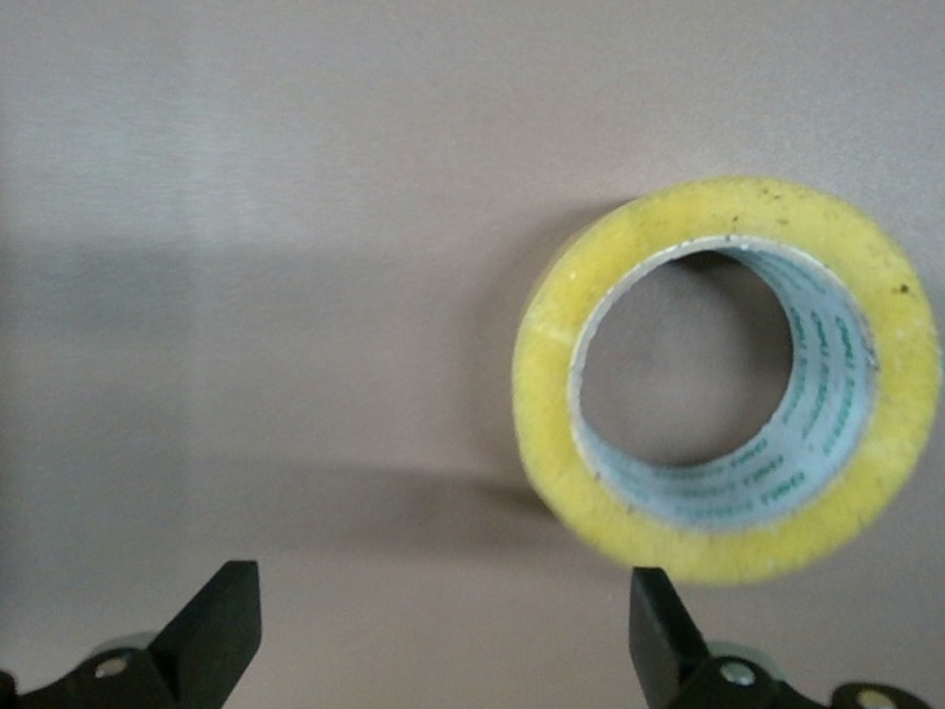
1. Up or down relative to the camera picture to get the arm pointing at the tape located at x=750, y=514?
up
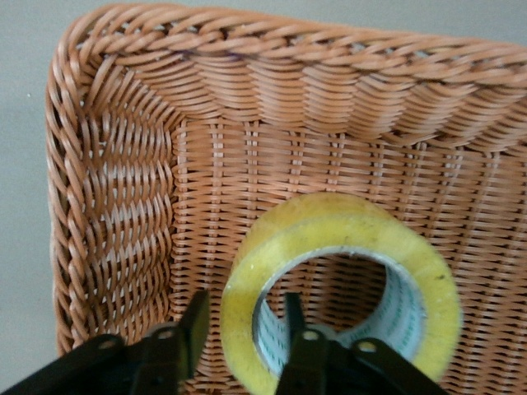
2. Up or down relative to the camera picture to get the arm pointing at the orange wicker tray located at x=193, y=118?
up
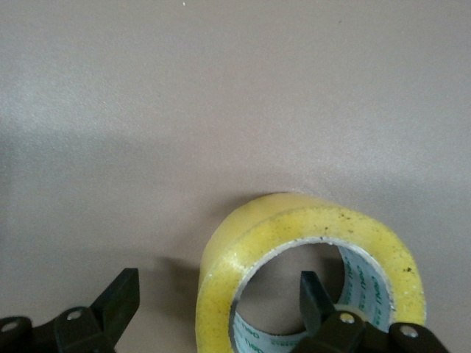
3. Up or down relative to the camera picture to get the arm pointing at the tape located at x=277, y=222?
up
